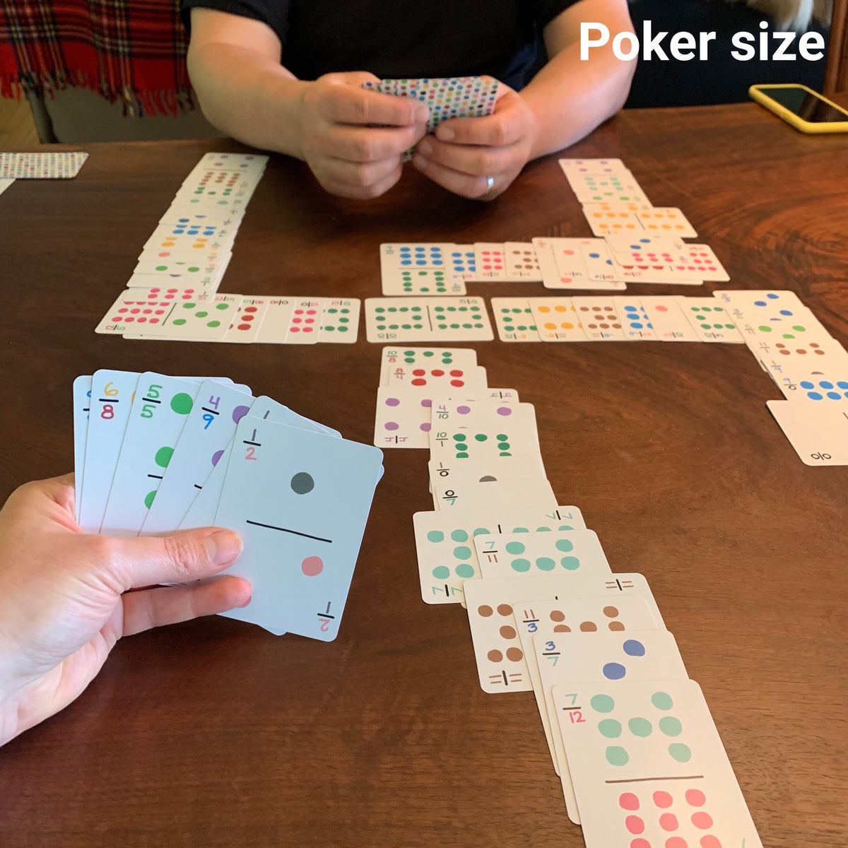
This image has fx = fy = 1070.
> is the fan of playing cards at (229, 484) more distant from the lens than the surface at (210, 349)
no
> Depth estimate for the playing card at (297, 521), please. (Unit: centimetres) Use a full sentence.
The estimated depth of the playing card at (297, 521) from the camera is 49.4 centimeters.
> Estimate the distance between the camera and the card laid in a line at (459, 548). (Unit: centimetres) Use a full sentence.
From the look of it, the card laid in a line at (459, 548) is 52.6 centimeters from the camera.
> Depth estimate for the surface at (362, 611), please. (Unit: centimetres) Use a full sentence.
From the look of it, the surface at (362, 611) is 49.9 centimeters from the camera.
